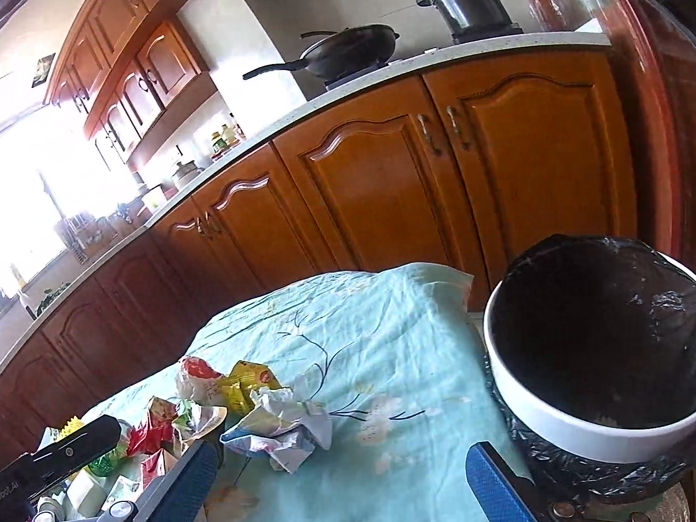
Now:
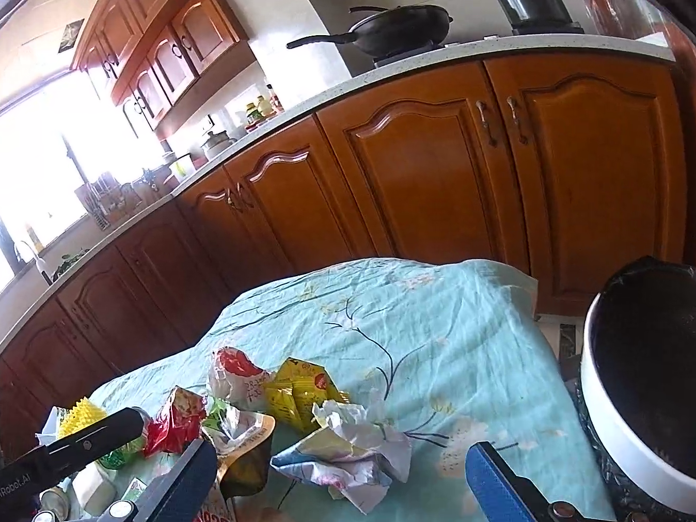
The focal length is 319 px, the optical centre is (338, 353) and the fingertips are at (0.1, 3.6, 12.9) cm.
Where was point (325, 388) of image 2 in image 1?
[268, 382]
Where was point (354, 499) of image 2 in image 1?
[281, 460]
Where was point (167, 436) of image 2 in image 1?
[146, 437]
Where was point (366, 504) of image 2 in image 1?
[291, 464]
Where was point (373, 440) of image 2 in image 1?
[296, 413]
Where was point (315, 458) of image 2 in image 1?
[253, 432]
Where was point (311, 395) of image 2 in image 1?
[254, 386]
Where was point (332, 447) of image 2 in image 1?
[265, 422]
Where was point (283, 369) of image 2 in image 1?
[235, 369]
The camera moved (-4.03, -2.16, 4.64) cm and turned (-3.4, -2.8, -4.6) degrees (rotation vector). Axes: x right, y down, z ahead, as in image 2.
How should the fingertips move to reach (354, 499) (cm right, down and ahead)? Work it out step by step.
Same point in image 1: (281, 460)
Lens distortion: small
Corrected for the turn = (281, 460) rotated by (3.4, 2.8, 4.6) degrees = (290, 434)
Disparity in y = 434 - 499 = -65 px
Pixels from centre = 434 - 353 = 81 px
Depth = (focal length × move down - pixels from centre × move ahead) / disparity = (319 × (-2.16) - 81 × 4.64) / (-65) = (-689.04 - 375.84) / (-65) = -1064.88 / (-65) = 16.4 cm
Right of the camera ≈ 0.9 cm
Down from the camera ≈ 8.1 cm
Offset = (right, down, depth) - fingertips = (0.9, 8.1, 16.4) - (0.1, 3.6, 12.9) = (0.8, 4.5, 3.5) cm
Between the fingers? no
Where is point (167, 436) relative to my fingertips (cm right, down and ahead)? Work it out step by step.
Same point in image 1: (146, 437)
Lens distortion: significant, but it mostly cancels in the depth
Corrected for the turn = (146, 437) rotated by (3.4, 2.8, 4.6) degrees = (164, 401)
Disparity in y = 401 - 436 = -35 px
Pixels from centre = 401 - 353 = 48 px
Depth = (focal length × move down - pixels from centre × move ahead) / disparity = (319 × (-2.16) - 48 × 4.64) / (-35) = (-689.04 - 222.72) / (-35) = -911.76 / (-35) = 26.1 cm
Right of the camera ≈ -16.1 cm
Down from the camera ≈ 7.8 cm
Offset = (right, down, depth) - fingertips = (-16.1, 7.8, 26.1) - (0.1, 3.6, 12.9) = (-16.2, 4.2, 13.2) cm
Between the fingers? no
